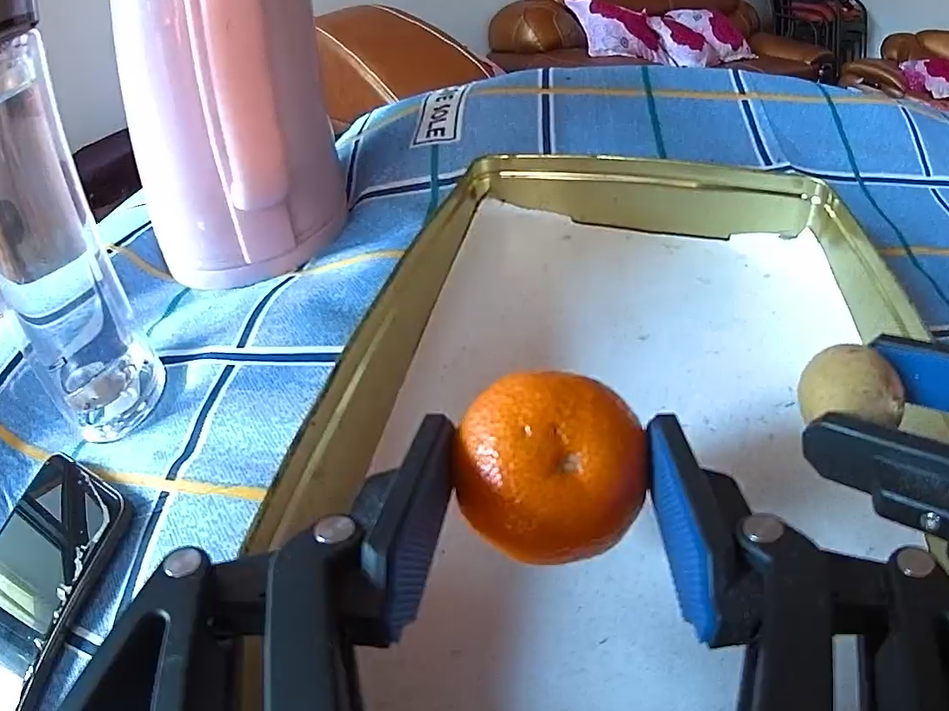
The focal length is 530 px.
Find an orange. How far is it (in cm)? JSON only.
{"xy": [550, 465], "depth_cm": 10.1}
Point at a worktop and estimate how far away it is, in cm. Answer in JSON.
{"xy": [739, 119], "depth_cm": 36.3}
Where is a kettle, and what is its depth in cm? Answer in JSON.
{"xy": [220, 85], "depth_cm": 17.7}
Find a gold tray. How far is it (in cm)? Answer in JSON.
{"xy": [384, 327], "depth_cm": 18.0}
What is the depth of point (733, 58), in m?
2.562
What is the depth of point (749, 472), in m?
0.166
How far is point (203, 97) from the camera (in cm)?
20.4
